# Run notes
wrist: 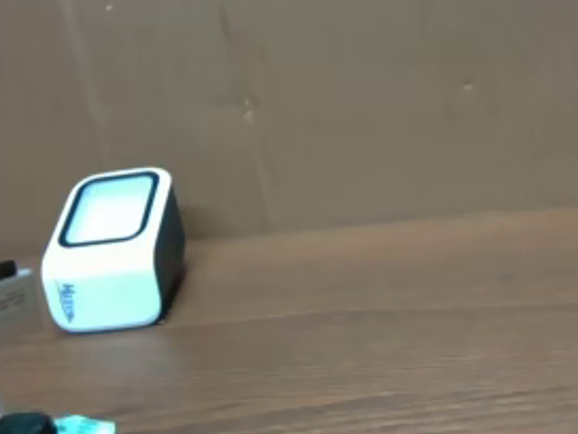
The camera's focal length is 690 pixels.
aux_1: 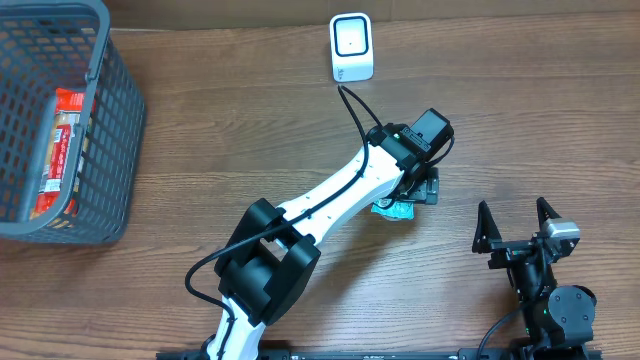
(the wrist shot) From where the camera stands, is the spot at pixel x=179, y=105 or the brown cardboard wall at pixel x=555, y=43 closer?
The brown cardboard wall at pixel x=555, y=43
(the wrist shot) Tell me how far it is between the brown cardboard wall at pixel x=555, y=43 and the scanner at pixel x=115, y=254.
15.0 inches
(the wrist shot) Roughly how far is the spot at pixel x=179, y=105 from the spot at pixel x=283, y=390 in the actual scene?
12.0 inches
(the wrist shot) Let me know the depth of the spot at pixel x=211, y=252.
25.3 inches
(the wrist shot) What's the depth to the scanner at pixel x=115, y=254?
20.4 inches
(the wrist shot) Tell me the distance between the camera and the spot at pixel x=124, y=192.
22.7 inches
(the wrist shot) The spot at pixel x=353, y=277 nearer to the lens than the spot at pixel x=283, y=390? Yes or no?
No
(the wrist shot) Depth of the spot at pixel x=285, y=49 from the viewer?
23.3 inches
